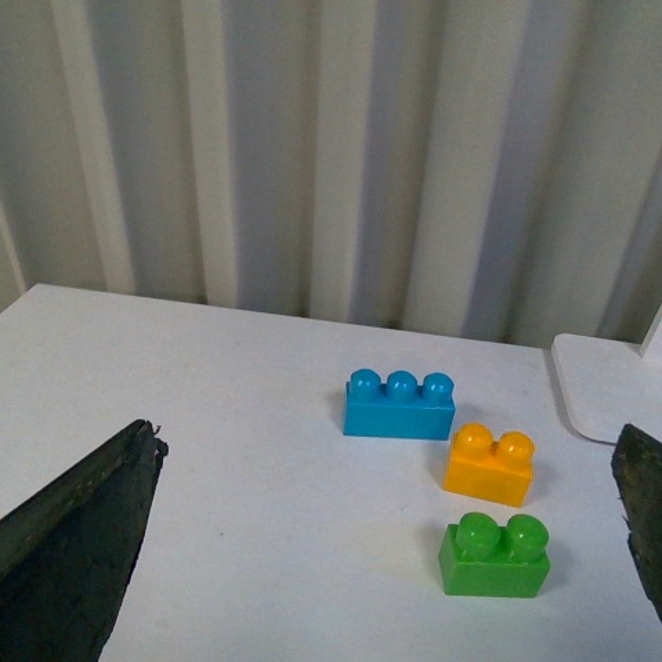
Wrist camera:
1. If the blue brick seen at (394, 409) were moved to the opposite side of the gripper, would it then be to the left of the gripper from the camera's view?
1. no
2. yes
2.
2. Is the statement 'the blue brick seen at (394, 409) is to the left of the gripper, as the camera sees it' false or true?
1. false
2. true
1.
